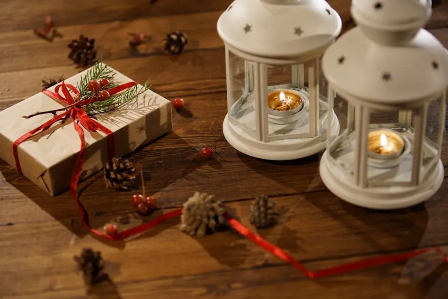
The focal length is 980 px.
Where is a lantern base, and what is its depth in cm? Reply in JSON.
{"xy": [379, 192], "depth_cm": 95.8}
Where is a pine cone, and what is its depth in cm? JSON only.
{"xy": [201, 214], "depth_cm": 96.2}
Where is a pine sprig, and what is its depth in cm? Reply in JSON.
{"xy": [87, 94], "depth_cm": 108.8}
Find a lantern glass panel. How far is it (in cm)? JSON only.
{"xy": [242, 93], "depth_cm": 109.1}
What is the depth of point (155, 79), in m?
1.196
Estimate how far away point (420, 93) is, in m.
0.882
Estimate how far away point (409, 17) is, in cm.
87.6
